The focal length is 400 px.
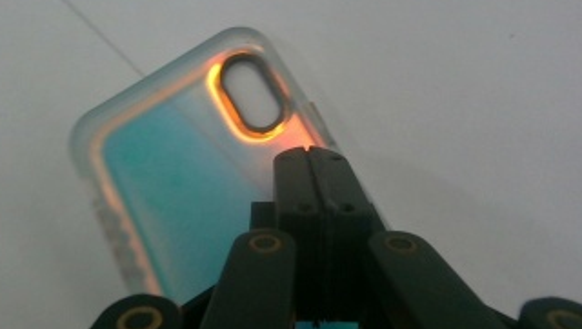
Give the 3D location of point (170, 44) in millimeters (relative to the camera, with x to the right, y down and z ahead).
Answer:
(-43, -43, 139)

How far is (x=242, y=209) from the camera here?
0.12m

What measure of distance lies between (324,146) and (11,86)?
118 mm

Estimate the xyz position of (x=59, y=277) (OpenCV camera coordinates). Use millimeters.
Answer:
(-74, 36, 123)

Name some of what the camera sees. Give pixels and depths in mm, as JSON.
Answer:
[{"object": "case", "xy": [175, 180], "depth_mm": 127}]

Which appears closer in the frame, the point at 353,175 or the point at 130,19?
the point at 353,175

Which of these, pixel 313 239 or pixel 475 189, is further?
pixel 475 189

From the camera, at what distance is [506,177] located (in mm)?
119

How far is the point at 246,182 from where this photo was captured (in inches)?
4.92

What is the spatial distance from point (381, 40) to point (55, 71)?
117 mm

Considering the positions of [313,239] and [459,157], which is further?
[459,157]

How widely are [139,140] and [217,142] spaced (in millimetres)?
27

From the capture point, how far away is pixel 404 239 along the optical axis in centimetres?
7.3

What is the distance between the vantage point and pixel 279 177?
0.09m

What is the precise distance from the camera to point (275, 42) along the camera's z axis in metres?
0.14

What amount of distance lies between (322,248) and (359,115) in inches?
2.49

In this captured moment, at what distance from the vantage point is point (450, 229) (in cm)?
11.7

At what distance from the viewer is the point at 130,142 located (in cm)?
13.2
